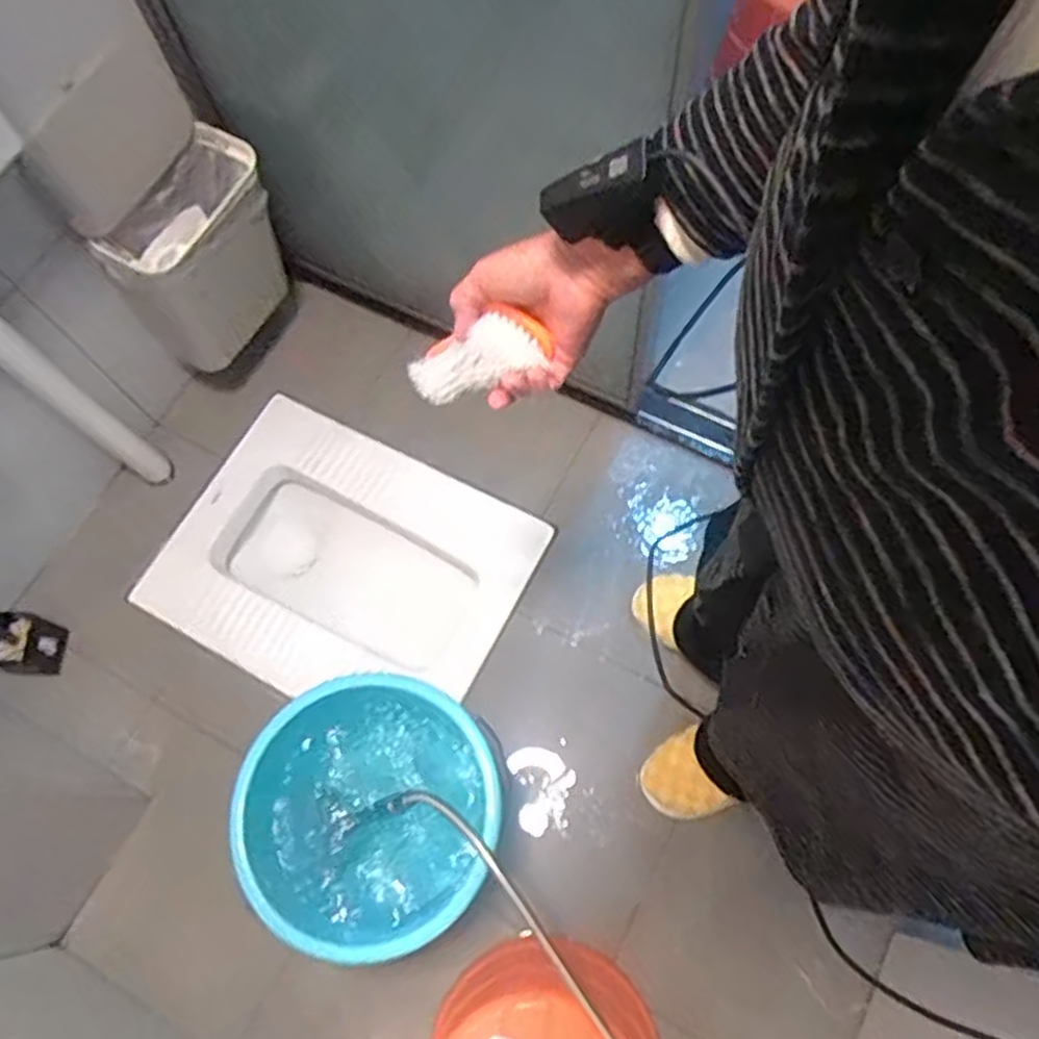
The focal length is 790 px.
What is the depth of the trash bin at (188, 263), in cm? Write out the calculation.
Edge pixels: (257, 155), (125, 300)
Actual size ≈ 30.3 cm
Apparent size = √((257 − 125)² + (300 − 155)²) = 196 px
Distance = focal length × actual size / apparent size = 790 × 30.3 / 196 = 122.1 cm
